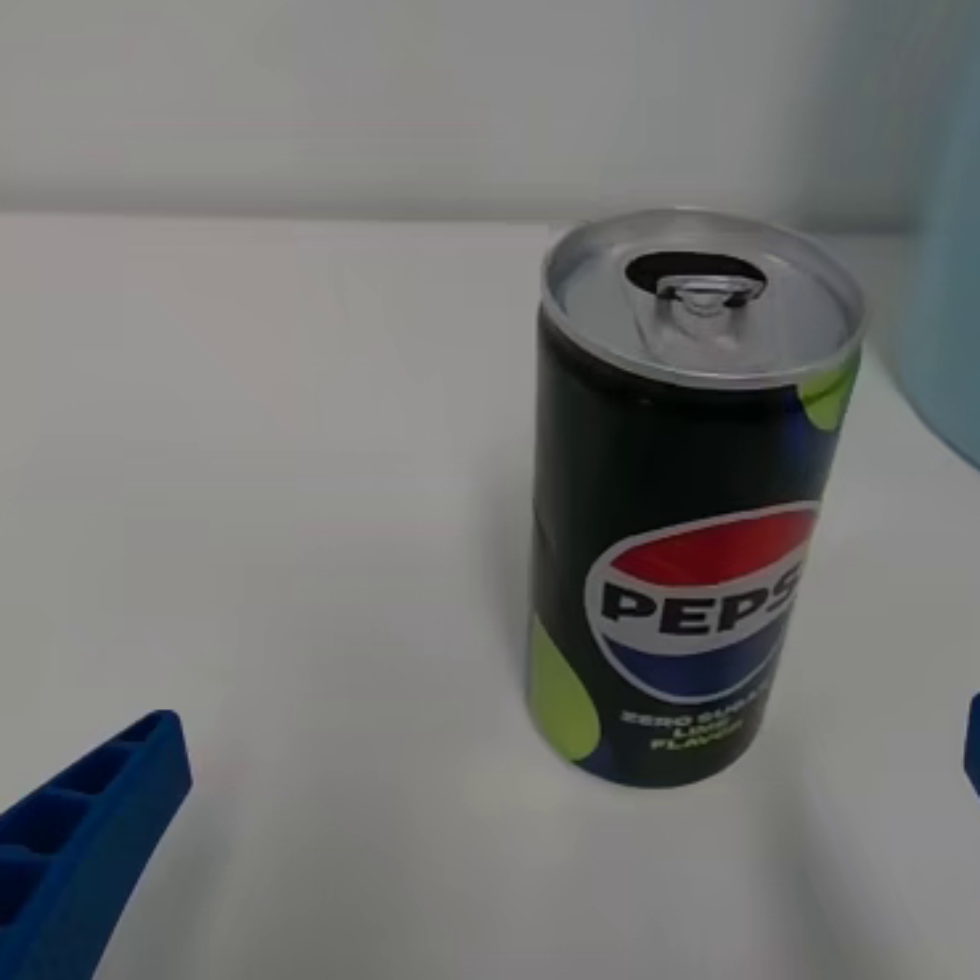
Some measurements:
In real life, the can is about 110 mm long.
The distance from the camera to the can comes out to 159 mm.
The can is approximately 49 mm in width.
